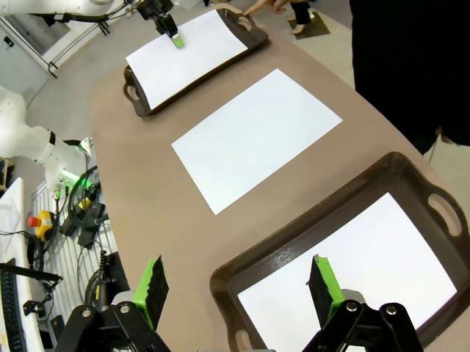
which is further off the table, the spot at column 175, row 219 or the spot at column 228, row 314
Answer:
The spot at column 228, row 314.
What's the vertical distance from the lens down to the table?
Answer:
42.6 centimetres.
